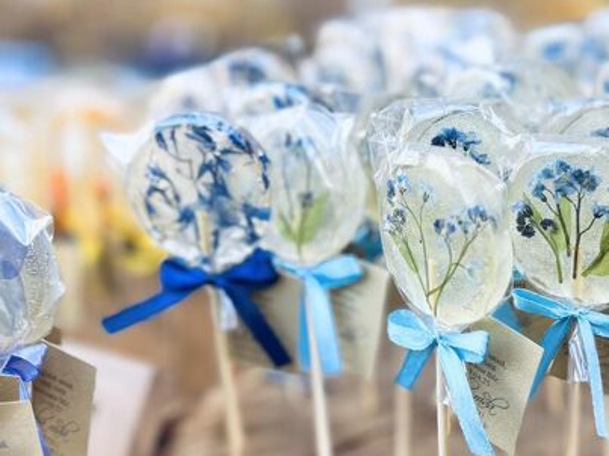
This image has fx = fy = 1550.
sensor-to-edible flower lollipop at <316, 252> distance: 20.0 in.
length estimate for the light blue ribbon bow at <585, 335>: 1.8 in.
